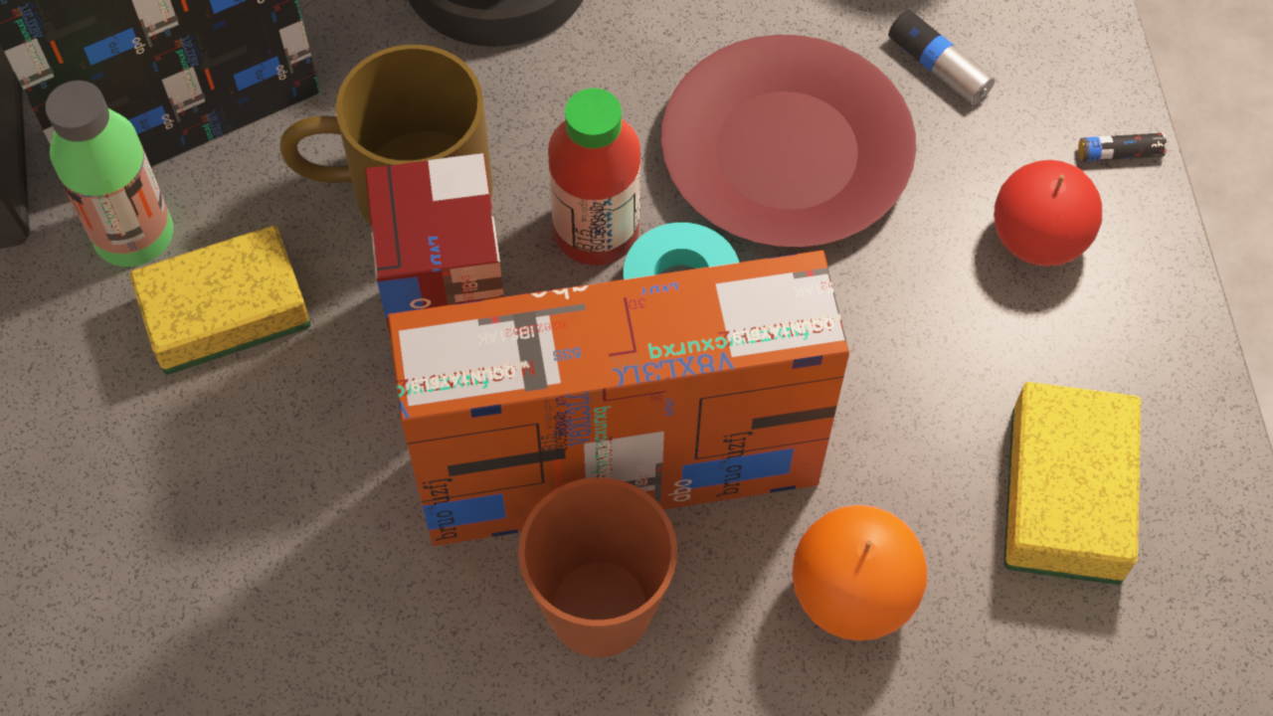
Operator: Compared to 0.03 m, is the sponge near (1073, 483) wider?
Robot: Yep
Operator: Set the gripper width for the bottle near (595, 179): how wide is it (m)? Number only.
Robot: 0.049
Operator: From the camera, how far is the sponge near (1073, 483) (m)? Number only.
Robot: 0.968
